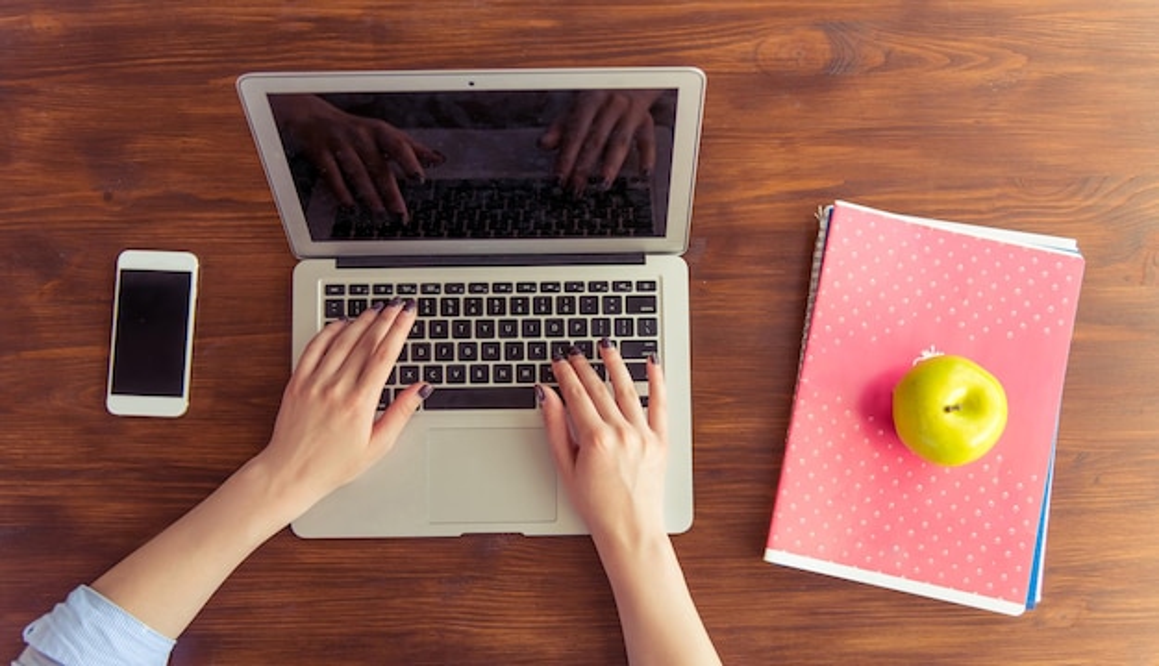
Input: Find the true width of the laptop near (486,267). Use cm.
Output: approx. 31 cm
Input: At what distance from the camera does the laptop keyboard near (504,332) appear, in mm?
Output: approx. 1059 mm
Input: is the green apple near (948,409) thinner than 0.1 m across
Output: yes
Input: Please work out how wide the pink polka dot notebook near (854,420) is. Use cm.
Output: approx. 21 cm
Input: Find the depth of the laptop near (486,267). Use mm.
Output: approx. 1065 mm
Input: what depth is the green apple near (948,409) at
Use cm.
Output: approx. 100 cm
